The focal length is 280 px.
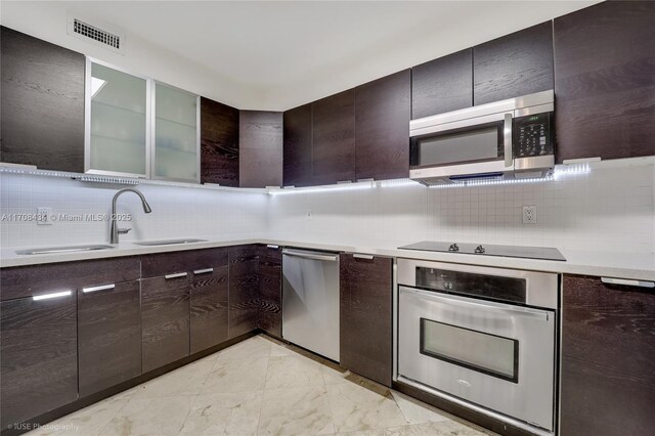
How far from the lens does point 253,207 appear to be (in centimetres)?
317

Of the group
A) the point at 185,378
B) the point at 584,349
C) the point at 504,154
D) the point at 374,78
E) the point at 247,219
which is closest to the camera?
the point at 584,349

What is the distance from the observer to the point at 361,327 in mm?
1845

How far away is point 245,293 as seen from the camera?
2.40 metres

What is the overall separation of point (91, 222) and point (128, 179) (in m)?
0.43

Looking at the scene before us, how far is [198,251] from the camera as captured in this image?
209 cm

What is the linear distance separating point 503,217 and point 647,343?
92 centimetres

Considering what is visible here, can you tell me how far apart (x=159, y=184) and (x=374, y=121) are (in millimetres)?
1853

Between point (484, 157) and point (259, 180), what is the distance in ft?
6.29

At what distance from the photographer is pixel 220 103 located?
255 centimetres

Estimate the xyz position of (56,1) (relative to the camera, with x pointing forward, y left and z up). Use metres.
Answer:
(1.68, 1.63, 1.31)

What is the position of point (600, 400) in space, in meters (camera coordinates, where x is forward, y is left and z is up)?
(1.16, -1.13, -0.76)

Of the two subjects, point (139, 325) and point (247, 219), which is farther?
point (247, 219)

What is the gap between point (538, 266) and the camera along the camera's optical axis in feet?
4.15

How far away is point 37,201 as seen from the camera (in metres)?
1.84

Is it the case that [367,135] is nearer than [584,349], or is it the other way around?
[584,349]

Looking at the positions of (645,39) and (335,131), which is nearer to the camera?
(645,39)

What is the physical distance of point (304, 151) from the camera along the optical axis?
2.53 metres

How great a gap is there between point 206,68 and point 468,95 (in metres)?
2.15

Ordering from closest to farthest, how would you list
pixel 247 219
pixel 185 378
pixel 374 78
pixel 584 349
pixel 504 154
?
pixel 584 349
pixel 504 154
pixel 185 378
pixel 374 78
pixel 247 219

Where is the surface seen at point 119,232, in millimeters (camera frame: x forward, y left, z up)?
(2158, 1614, -115)

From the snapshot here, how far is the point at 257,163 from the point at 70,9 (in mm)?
1545

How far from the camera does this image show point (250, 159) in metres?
2.70
